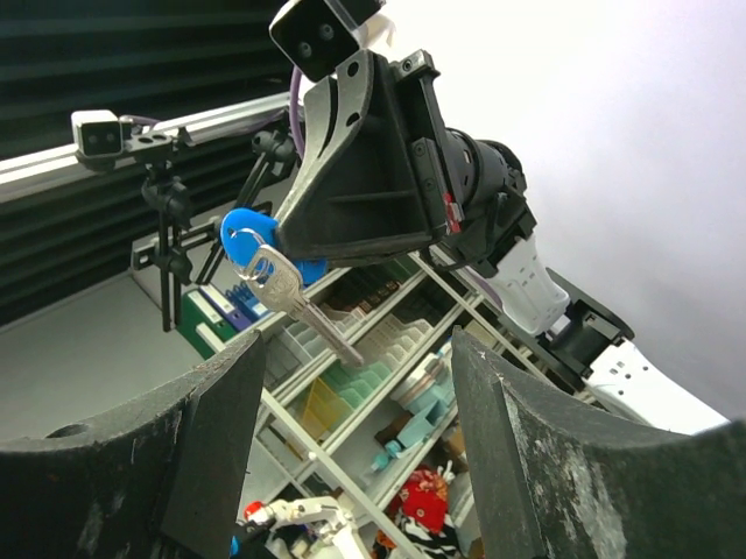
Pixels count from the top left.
Query: Should a hand pushing the blue tag @ (239, 243) toward the gripper rest on its left side, camera's view?
Result: yes
Query: Going by the picture, should the blue tag @ (239, 243) be shifted right or left to make it less off-centre?
Result: right
